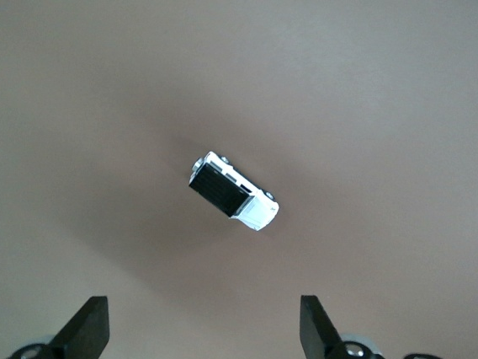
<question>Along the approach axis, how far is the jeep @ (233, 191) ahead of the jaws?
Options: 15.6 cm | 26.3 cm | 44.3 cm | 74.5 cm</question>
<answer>26.3 cm</answer>
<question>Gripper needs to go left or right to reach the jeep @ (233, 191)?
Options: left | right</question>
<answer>right</answer>
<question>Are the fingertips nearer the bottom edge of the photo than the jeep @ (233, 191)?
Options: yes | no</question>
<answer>yes</answer>
